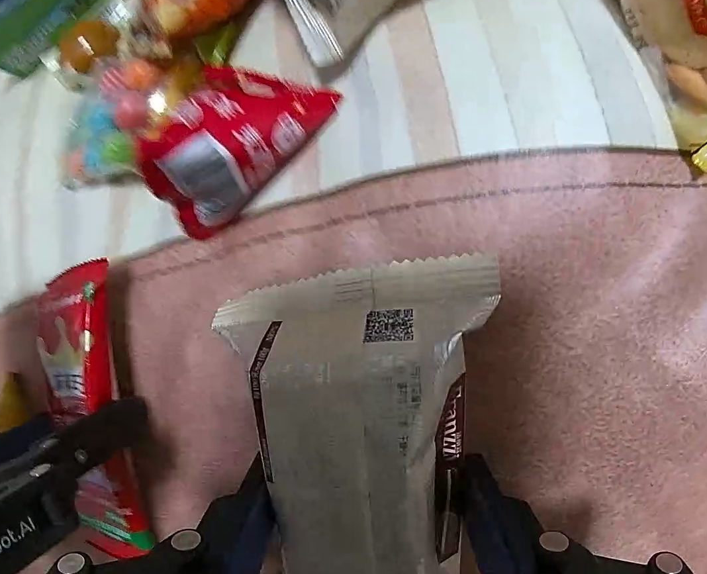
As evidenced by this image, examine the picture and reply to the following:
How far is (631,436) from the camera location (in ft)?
0.365

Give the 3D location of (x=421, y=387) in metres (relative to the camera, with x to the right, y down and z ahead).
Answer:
(0.015, 0.021, 0.085)

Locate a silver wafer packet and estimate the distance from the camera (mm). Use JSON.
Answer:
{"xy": [359, 436], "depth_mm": 87}

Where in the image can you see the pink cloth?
(668,370)

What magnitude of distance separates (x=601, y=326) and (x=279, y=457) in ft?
0.357

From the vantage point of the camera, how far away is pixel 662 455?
10.6cm

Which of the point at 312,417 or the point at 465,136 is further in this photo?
the point at 465,136

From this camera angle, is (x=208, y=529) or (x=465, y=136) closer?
(x=208, y=529)

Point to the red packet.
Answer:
(73, 370)

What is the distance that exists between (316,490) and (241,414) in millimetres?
78

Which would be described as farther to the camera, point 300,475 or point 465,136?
point 465,136

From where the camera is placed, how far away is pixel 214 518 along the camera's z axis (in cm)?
7.6

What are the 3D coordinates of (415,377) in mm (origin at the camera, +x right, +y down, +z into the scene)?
(13, 19, 85)

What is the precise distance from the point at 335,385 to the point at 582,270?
91mm

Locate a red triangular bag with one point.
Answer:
[233,138]

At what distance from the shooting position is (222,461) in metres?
0.159

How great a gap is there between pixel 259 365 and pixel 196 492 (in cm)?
11.3

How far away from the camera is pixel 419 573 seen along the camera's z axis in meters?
0.082

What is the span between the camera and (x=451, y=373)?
88mm

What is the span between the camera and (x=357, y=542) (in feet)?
0.283

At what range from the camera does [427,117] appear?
0.453 feet
